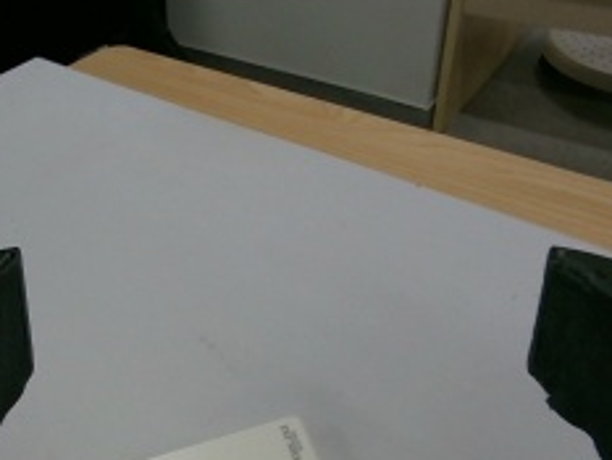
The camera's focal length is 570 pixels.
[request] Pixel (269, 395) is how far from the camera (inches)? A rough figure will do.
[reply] 10 in
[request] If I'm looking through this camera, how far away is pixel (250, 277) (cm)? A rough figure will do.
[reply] 31 cm
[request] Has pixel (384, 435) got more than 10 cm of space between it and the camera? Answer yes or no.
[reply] Yes
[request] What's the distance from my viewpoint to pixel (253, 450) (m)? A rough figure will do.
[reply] 0.21 m
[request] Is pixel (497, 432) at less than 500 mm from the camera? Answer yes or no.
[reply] Yes
